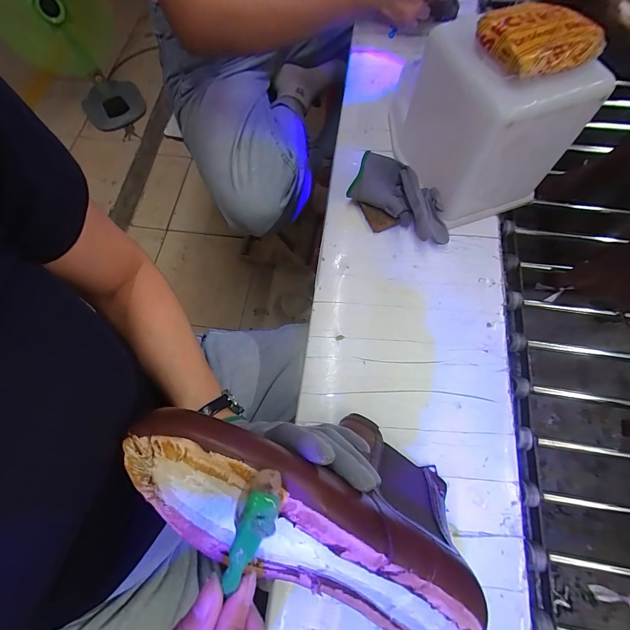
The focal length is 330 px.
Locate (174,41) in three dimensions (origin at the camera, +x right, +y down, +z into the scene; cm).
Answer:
(-26.7, -52.0, 62.2)

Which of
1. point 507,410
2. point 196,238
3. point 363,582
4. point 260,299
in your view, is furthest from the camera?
point 196,238

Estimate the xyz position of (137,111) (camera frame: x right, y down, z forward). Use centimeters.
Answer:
(-91.8, -105.3, 169.4)

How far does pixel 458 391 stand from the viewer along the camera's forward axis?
14.38 inches

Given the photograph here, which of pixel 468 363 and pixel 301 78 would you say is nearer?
pixel 468 363

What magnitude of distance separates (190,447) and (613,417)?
2.203 ft

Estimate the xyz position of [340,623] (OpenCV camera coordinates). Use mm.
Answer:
(23, 276, 293)

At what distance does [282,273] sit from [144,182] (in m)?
0.972

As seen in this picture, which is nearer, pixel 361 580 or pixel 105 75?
pixel 361 580

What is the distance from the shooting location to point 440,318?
395mm

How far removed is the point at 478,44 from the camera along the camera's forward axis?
1.017 ft

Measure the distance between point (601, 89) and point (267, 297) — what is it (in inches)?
43.07

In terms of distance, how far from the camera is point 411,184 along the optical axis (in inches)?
16.44

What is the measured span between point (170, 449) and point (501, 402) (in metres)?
0.335

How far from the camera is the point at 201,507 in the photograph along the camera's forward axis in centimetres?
18.9

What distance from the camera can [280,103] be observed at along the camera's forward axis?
2.300 feet

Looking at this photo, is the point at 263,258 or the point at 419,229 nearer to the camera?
the point at 419,229

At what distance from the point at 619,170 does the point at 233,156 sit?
538 millimetres

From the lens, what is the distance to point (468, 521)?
1.050 feet

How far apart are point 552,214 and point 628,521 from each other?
1.481ft

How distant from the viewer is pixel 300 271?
4.203 feet

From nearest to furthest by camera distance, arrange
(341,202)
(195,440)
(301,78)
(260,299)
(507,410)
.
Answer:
(195,440)
(507,410)
(341,202)
(301,78)
(260,299)

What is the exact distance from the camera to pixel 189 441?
7.02 inches
